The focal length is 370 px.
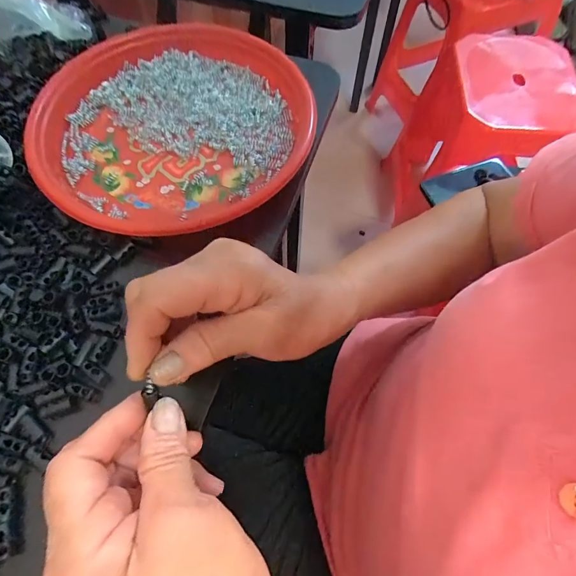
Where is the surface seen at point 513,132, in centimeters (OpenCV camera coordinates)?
(45.0, -30.8, 72.8)

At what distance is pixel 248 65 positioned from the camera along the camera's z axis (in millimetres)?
361

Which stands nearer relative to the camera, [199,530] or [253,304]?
[199,530]

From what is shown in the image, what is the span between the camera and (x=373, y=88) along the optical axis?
1.347 m

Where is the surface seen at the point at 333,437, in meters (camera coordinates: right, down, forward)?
(0.045, 0.148, 0.361)

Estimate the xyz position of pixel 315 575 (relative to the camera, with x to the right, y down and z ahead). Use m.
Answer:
(0.023, 0.243, 0.309)

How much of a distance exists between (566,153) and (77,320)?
350 mm

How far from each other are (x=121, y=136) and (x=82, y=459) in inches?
11.01

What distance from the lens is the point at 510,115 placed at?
777 mm

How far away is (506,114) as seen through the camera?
2.546 feet

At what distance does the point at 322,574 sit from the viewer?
0.311m

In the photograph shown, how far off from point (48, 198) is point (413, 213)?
4.461ft

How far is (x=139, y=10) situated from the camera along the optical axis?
0.426m

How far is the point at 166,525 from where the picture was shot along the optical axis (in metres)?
0.142

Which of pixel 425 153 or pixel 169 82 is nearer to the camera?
pixel 169 82

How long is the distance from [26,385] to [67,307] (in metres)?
0.055

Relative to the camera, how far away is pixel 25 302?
251mm

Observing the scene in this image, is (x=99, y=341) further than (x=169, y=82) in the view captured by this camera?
No

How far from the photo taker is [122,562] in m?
0.135

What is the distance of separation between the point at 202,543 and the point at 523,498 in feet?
0.448

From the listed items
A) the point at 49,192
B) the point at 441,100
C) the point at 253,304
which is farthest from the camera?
the point at 441,100

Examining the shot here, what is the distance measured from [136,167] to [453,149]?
2.419ft

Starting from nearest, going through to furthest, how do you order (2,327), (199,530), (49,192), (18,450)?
(199,530)
(18,450)
(2,327)
(49,192)
